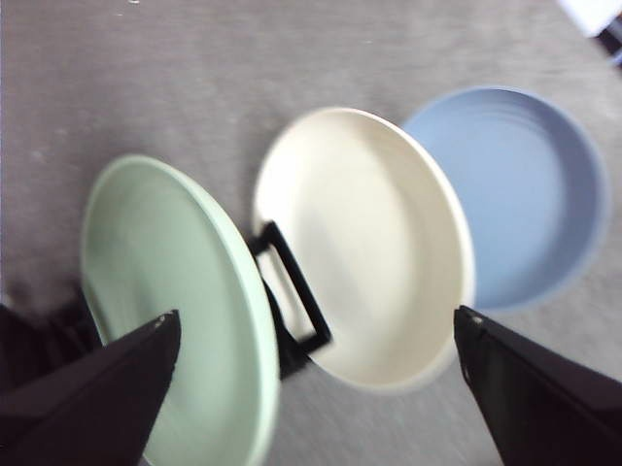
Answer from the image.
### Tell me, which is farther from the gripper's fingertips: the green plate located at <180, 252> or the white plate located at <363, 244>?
The white plate.

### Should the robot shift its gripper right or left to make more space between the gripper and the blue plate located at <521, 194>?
Left.

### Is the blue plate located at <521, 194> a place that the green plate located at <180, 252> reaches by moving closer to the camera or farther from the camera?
Farther.

